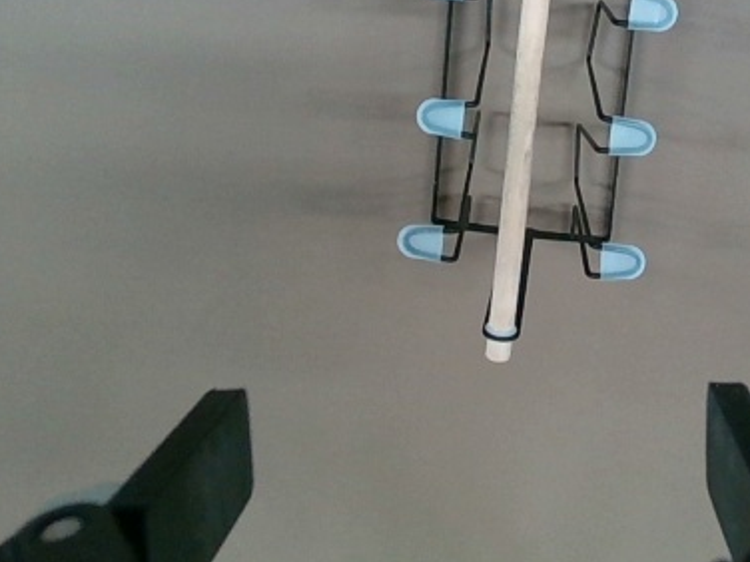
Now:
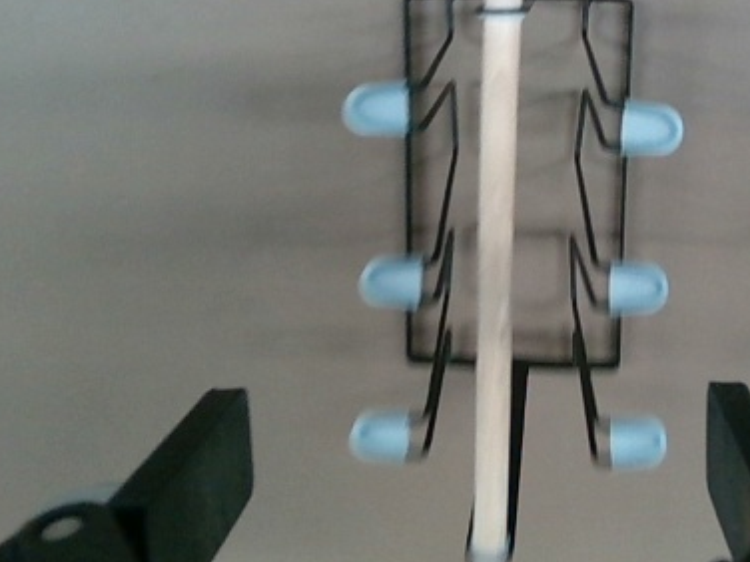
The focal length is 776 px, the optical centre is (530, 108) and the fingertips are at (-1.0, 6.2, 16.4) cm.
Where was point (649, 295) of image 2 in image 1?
[641, 143]
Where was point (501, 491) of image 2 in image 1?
[514, 285]
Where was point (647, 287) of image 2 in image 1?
[640, 136]
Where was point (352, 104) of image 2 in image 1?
out of view
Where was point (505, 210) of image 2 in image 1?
[536, 60]
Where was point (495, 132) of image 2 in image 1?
out of view
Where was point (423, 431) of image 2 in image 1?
[453, 244]
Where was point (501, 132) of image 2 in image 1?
out of view
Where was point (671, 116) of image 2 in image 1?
[669, 4]
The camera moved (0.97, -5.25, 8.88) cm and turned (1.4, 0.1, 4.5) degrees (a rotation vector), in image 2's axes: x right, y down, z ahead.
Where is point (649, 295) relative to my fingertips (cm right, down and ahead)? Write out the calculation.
Same point in image 1: (641, 143)
Lens distortion: small
Corrected for the turn = (641, 143) rotated by (-1.4, -0.1, -4.5) degrees = (643, 153)
Disparity in y = 153 - 295 = -142 px
Pixels from centre = 153 - 108 = 45 px
Depth = (focal length * move down - pixels from centre * move ahead) / disparity = (776 * (-5.25) - 45 * 8.88) / (-142) = (-4074 - 399.6) / (-142) = -4473.6 / (-142) = 31.5 cm
Right of the camera = (x - centre x) * depth / focal length = (649 - 530) * 31.5 / 776 = 4.8 cm
Down from the camera = (y - centre y) * depth / focal length = (295 - 108) * 31.5 / 776 = 7.6 cm
Offset = (right, down, depth) - fingertips = (4.8, 7.6, 31.5) - (-1.0, 6.2, 16.4) = (5.8, 1.4, 15.1) cm
If I closed now, would that point be between the fingertips? no
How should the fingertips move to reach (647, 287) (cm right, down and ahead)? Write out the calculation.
Same point in image 1: (640, 136)
Lens distortion: small
Corrected for the turn = (640, 136) rotated by (-1.4, -0.1, -4.5) degrees = (641, 146)
Disparity in y = 146 - 287 = -141 px
Pixels from centre = 146 - 108 = 38 px
Depth = (focal length * move down - pixels from centre * move ahead) / disparity = (776 * (-5.25) - 38 * 8.88) / (-141) = (-4074 - 337.44) / (-141) = -4411.44 / (-141) = 31.3 cm
Right of the camera = (x - centre x) * depth / focal length = (647 - 530) * 31.3 / 776 = 4.7 cm
Down from the camera = (y - centre y) * depth / focal length = (287 - 108) * 31.3 / 776 = 7.2 cm
Offset = (right, down, depth) - fingertips = (4.7, 7.2, 31.3) - (-1.0, 6.2, 16.4) = (5.7, 1.0, 14.9) cm
If I closed now, would that point be between the fingertips? no
